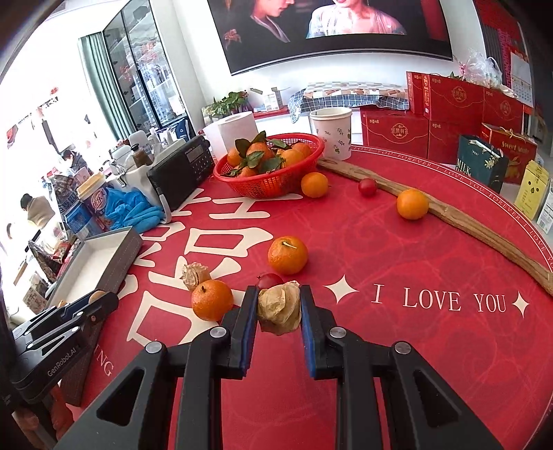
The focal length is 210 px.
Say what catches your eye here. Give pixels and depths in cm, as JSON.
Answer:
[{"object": "small red fruit", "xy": [269, 278], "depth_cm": 16.8}, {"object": "papery husked fruit", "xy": [279, 306], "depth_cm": 10.4}]

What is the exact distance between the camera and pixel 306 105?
1244mm

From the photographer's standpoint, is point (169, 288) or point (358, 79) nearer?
point (169, 288)

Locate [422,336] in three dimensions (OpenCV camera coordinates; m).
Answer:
(0.106, 0.073, 0.118)

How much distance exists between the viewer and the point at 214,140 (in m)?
0.399

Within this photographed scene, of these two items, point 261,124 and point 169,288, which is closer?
point 169,288

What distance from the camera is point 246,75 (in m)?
1.467

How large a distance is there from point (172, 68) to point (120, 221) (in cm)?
189.0

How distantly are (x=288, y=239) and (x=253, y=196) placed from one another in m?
0.131

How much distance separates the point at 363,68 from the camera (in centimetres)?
116.2

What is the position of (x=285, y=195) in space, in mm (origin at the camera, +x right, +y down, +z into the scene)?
(10, -57, 290)

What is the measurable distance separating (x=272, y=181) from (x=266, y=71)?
1.759m

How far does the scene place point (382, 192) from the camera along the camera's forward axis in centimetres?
24.8

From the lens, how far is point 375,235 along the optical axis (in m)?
0.200

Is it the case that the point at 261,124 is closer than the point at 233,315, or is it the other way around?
the point at 233,315

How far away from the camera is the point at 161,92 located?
1.535m

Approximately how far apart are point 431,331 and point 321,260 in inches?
4.64

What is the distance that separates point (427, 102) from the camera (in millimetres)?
809
